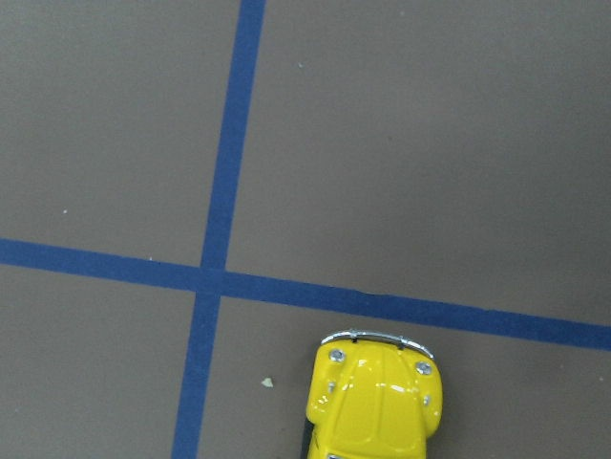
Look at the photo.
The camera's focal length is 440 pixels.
From where this photo was taken, how far away is pixel [9, 38]? A rough figure will do. Tell me briefly.
The depth is 179 mm.
Looking at this photo, what's the depth of pixel [468, 151]? A rough figure will do. Tell me briefly.
That's 183 mm.
Give me the range from the camera to pixel [186, 235]. A rough figure will do. Tell me briefly.
180 mm or so.
What is the depth value of pixel [532, 42]? A rough figure will do. Tell me briefly.
Estimated at 184 mm.
How far into the scene is pixel [88, 121], counting from the camera? A rough figure will do. Tell me briefly.
Pixel [88, 121] sits about 179 mm away.
What is the depth value of pixel [585, 395]? A rough figure will do. Tell me briefly.
The camera is 184 mm from pixel [585, 395].
